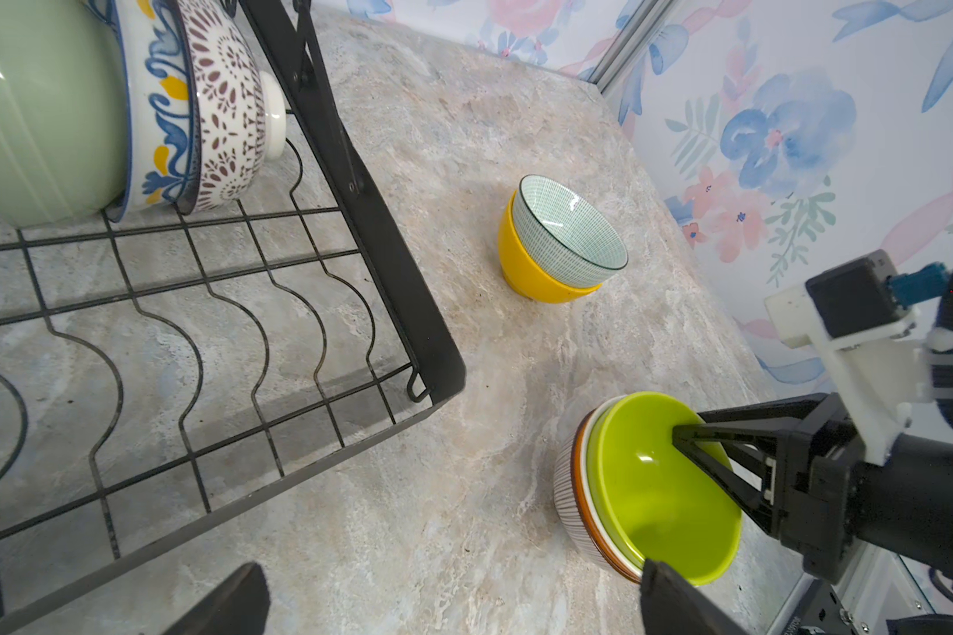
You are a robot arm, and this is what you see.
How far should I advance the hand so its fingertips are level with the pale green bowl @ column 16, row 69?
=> 111 millimetres.
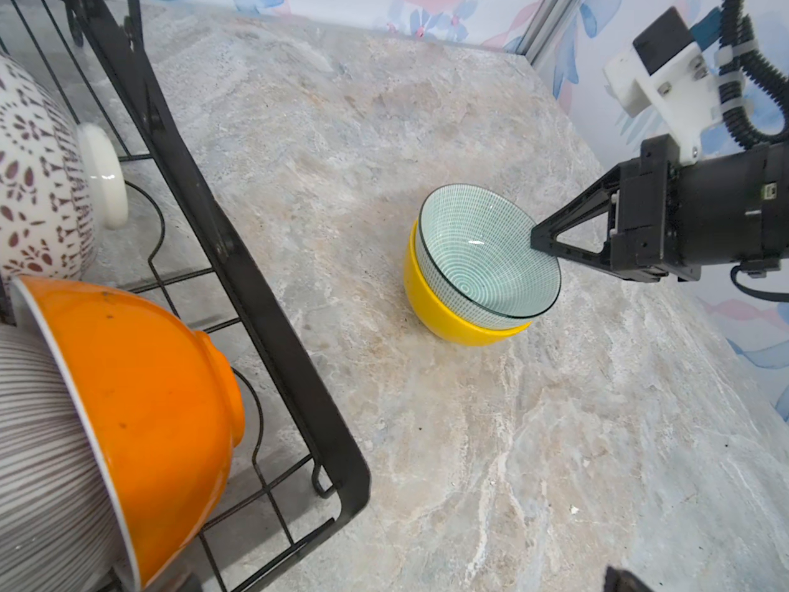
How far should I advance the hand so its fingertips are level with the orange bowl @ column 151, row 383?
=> 52 millimetres.
